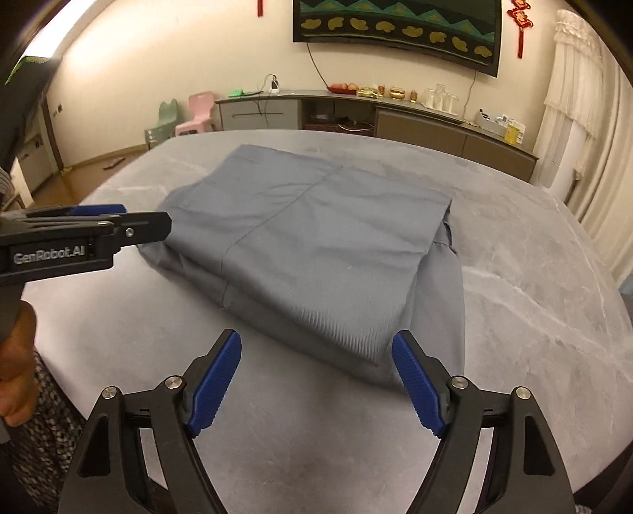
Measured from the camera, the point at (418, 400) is 2.7 inches away.
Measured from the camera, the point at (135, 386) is 5.8 inches away.
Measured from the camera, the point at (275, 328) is 7.1 inches away.
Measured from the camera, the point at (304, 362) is 7.0 inches away.
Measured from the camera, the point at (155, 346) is 7.0 inches away.
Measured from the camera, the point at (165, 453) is 1.4 inches away.
